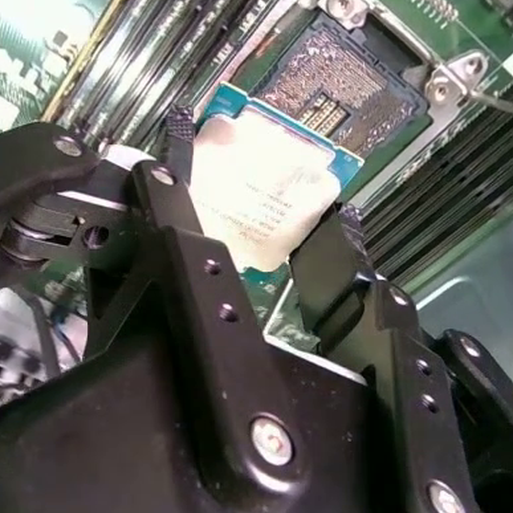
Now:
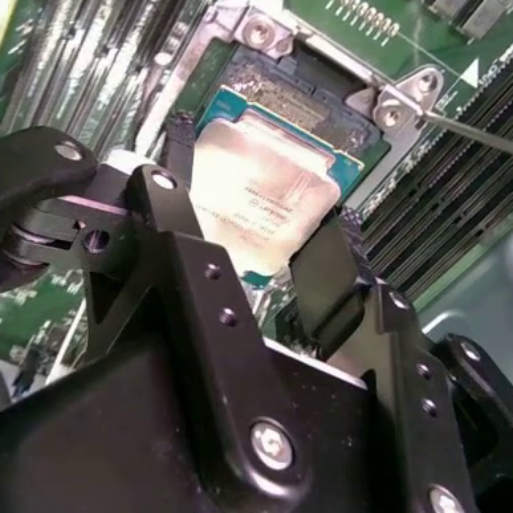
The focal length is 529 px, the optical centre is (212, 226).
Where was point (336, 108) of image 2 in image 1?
[392, 79]
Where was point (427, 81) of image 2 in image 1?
[473, 65]
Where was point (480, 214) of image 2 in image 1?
[500, 189]
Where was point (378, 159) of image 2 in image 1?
[419, 132]
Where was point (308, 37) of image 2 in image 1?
[381, 12]
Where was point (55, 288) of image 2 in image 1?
hidden
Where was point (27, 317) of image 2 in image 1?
hidden
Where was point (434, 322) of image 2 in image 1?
[444, 287]
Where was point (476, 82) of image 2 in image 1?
out of view
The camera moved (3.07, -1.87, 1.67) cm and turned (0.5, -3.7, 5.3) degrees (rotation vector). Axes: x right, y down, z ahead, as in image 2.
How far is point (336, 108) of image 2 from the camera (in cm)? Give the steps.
Same point in image 1: (392, 79)
Lens distortion: small
With the camera's turn undone = (392, 79) rotated by (-0.5, 3.7, -5.3) degrees = (416, 63)
Shift in x = 416 − 336 = 80 px
Pixels from centre = 416 − 212 = 204 px
Depth = (focal length × move right − pixels from centre × move ahead) / shift = (529 × 3.07 − 204 × 1.67) / 80 = (1624.03 − 340.68) / 80 = 1283.35 / 80 = 16.0 cm
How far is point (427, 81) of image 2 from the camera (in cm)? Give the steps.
Same point in image 1: (473, 65)
Lens distortion: small
With the camera's turn undone = (473, 65) rotated by (-0.5, 3.7, -5.3) degrees = (499, 39)
Shift in x = 499 − 427 = 72 px
Pixels from centre = 499 − 212 = 287 px
Depth = (focal length × move right − pixels from centre × move ahead) / shift = (529 × 3.07 − 287 × 1.67) / 72 = (1624.03 − 479.29) / 72 = 1144.74 / 72 = 15.9 cm
